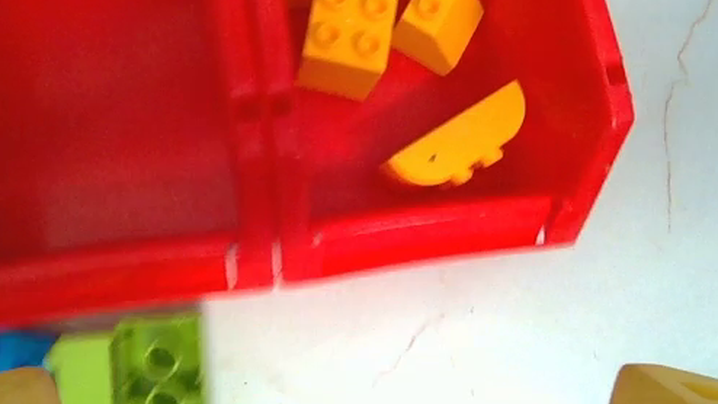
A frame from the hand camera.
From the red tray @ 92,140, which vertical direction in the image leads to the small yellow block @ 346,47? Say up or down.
Up.
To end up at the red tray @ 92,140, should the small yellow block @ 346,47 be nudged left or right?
Left.
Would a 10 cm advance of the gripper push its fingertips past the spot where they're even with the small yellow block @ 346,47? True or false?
False.
